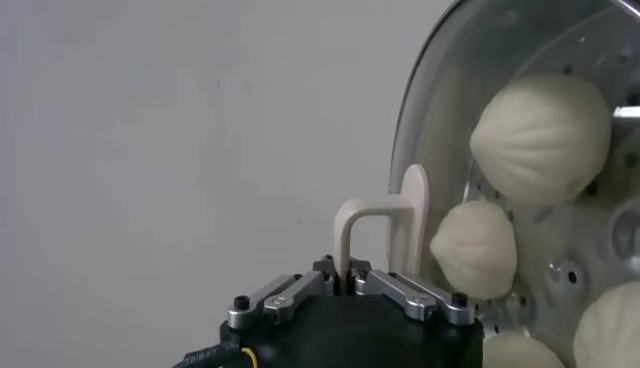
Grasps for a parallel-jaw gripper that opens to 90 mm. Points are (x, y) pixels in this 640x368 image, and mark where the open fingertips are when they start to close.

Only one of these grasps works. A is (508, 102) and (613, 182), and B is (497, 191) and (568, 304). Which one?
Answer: A

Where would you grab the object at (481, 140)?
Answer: [[533, 217], [553, 65]]

